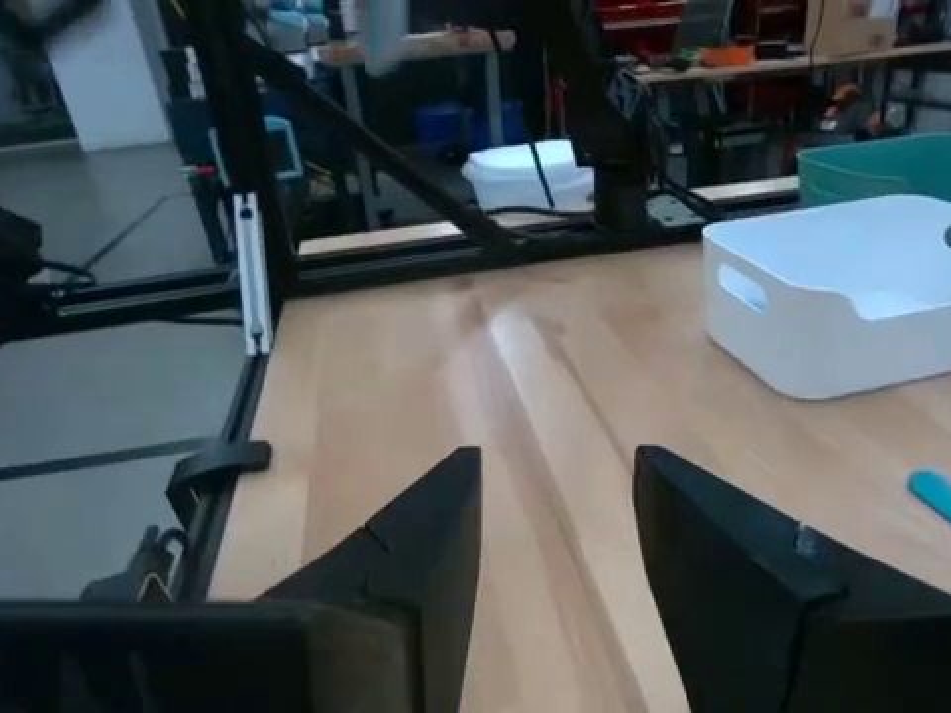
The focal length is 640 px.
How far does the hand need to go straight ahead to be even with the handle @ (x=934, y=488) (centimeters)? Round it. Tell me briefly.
Approx. 19 cm.
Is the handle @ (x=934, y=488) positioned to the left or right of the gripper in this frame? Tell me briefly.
Right, as far as I can tell.
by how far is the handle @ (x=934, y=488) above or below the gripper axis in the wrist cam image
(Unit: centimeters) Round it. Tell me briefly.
Offset is 12 cm down.
